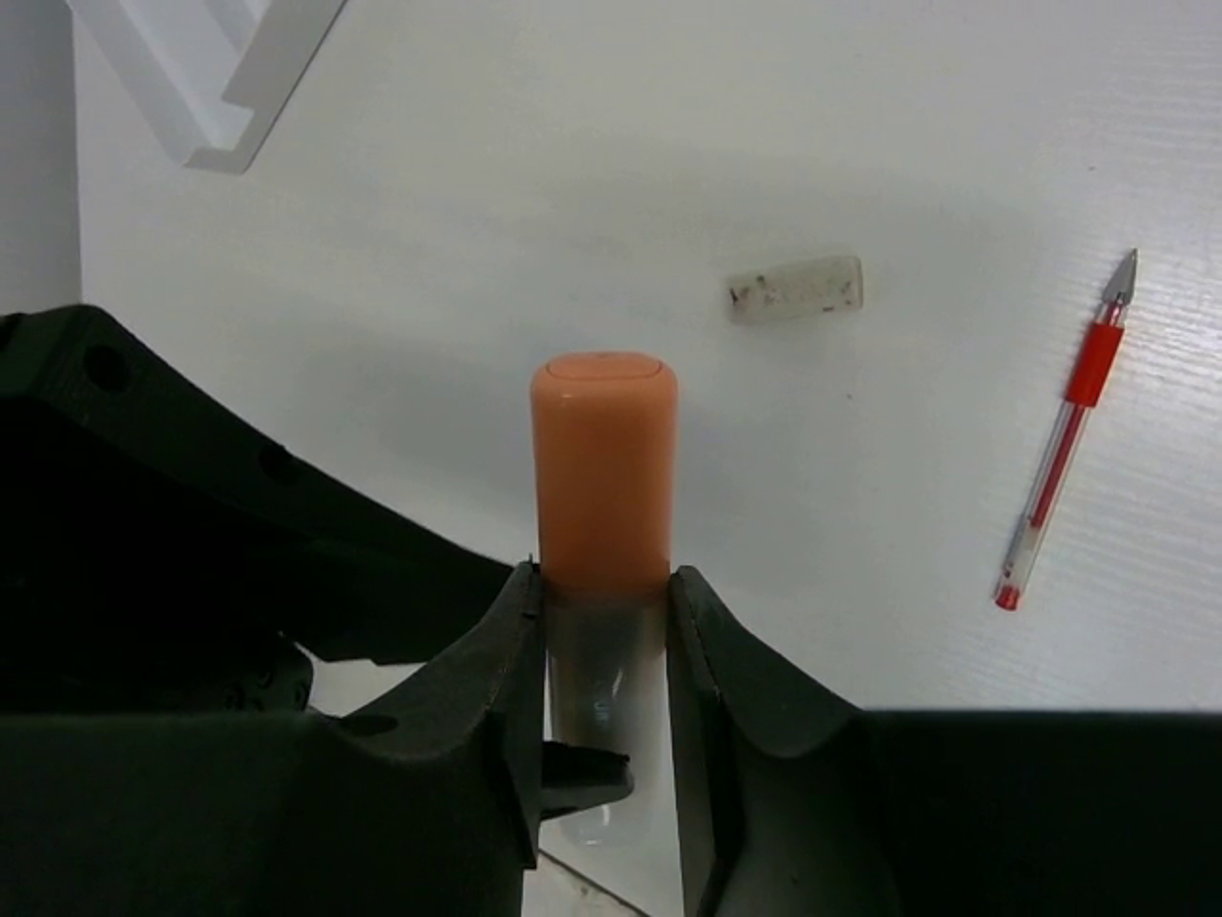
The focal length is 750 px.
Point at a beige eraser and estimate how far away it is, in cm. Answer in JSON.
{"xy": [825, 285], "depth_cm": 29.9}
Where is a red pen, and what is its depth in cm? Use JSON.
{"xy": [1100, 344], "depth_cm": 26.3}
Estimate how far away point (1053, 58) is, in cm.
25.8
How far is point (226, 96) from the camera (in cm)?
39.8
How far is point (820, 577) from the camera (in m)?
0.333
